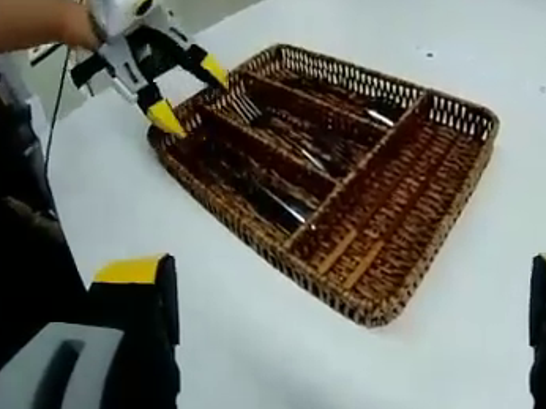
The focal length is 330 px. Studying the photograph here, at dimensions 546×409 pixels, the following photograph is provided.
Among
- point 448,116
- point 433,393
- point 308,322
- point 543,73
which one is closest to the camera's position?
point 433,393

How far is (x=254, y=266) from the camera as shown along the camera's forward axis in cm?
31.7

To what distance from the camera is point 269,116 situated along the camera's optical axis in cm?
43.9

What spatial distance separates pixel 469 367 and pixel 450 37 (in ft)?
1.777

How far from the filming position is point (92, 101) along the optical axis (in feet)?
1.997

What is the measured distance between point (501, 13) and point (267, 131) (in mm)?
591

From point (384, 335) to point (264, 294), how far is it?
0.109 meters

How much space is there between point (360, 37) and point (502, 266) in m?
0.473

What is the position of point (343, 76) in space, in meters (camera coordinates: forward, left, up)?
(0.422, -0.093, 0.173)

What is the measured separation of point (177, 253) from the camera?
0.345m

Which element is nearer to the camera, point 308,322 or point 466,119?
point 308,322

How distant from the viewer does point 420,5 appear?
0.589 m

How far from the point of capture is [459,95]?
1.270ft

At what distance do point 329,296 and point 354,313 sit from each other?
2.4 centimetres

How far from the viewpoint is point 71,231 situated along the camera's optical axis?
399mm

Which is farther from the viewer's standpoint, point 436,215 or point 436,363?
point 436,215

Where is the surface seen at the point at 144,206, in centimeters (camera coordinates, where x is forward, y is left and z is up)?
(39.8, 16.0, -1.0)

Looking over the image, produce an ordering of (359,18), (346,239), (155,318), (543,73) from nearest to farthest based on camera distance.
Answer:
(155,318) → (346,239) → (543,73) → (359,18)

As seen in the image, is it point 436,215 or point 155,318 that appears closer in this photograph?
point 155,318

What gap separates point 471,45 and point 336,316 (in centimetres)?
50.2

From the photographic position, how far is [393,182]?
1.076 feet

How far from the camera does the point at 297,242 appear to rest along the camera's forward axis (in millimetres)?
277

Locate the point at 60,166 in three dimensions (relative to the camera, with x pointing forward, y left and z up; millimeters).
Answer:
(495, 371, 36)
